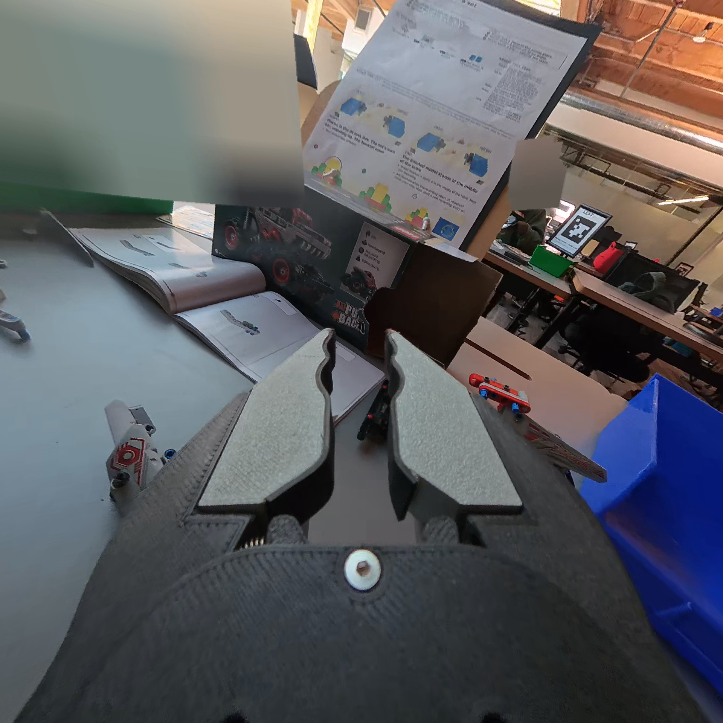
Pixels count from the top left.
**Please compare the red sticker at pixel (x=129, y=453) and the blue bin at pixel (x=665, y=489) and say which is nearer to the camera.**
The red sticker is nearer the lens.

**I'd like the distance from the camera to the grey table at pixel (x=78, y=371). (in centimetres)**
Depth: 22 centimetres.

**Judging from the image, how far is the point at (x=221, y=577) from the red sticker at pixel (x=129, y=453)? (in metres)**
My estimate is 0.16 metres.

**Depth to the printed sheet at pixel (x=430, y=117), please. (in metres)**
I'd estimate 0.44 metres.

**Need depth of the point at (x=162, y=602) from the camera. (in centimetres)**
5 centimetres from the camera.

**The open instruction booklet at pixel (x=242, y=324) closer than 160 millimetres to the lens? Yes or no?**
No.

